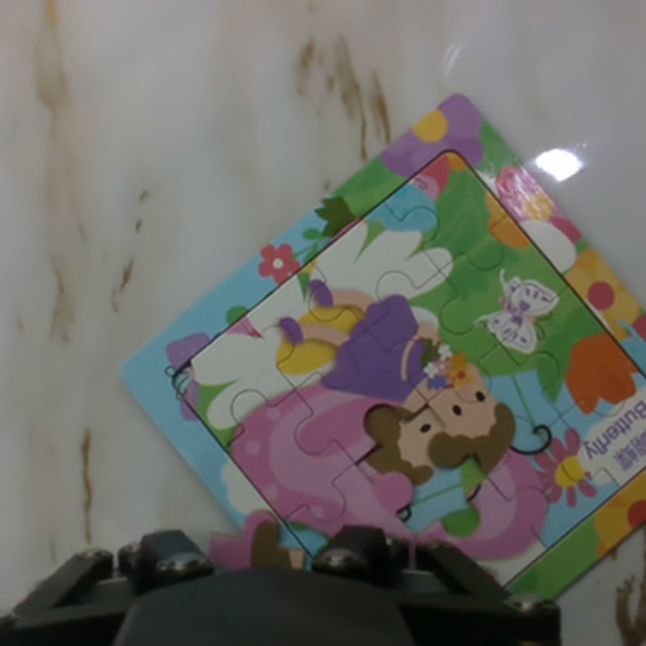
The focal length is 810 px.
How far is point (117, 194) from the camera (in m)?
0.272
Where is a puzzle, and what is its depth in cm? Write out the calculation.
Pixel: (424, 393)
Endpoints: (274, 244), (559, 589)
Apparent span = √((559 − 274)² + (589 − 244)²) = 447 px
Actual span ≈ 14.6 cm
Distance = focal length × actual span / apparent span = 810 × 14.6 / 447 = 26.5 cm
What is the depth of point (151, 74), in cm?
27.4
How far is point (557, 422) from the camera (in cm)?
26.6
